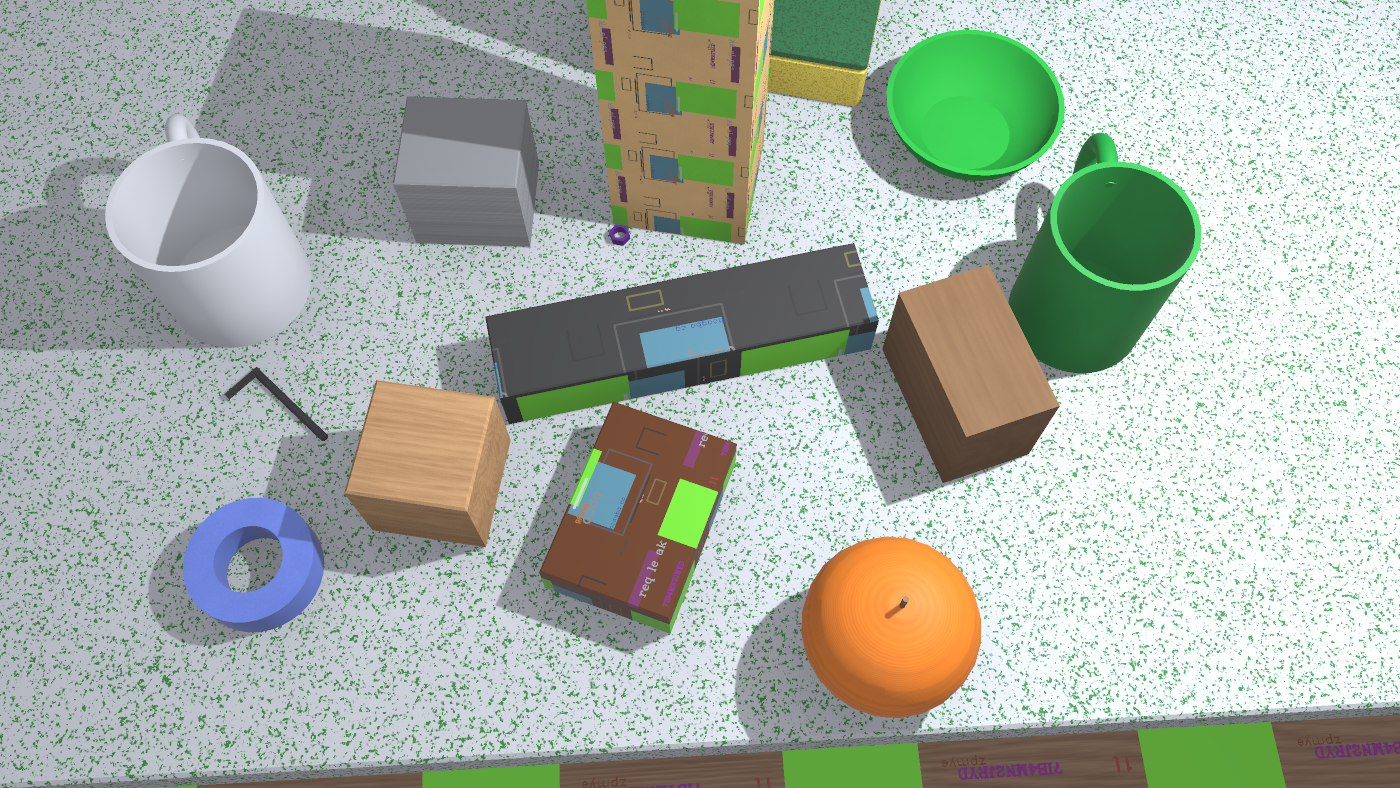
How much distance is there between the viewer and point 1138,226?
2.061 feet

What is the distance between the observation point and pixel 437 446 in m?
0.574

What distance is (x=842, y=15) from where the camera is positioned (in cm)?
69.5

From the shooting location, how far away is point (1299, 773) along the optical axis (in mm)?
1208

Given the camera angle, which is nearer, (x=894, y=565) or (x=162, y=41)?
(x=894, y=565)

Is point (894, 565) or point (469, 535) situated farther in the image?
point (469, 535)

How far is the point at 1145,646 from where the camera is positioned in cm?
59.3

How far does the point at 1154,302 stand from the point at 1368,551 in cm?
16.4

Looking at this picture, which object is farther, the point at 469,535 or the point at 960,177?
the point at 960,177

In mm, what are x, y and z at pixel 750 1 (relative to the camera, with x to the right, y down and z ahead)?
(20, -157, 508)

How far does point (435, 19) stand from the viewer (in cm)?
74.2

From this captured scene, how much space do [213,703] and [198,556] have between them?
68mm

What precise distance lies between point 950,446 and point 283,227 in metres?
0.342

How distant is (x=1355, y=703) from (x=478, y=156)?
488mm

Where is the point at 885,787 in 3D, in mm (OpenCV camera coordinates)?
(175, 372, 1203)

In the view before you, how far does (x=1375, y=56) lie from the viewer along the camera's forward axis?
731 mm

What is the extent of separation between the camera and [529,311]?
2.055 feet
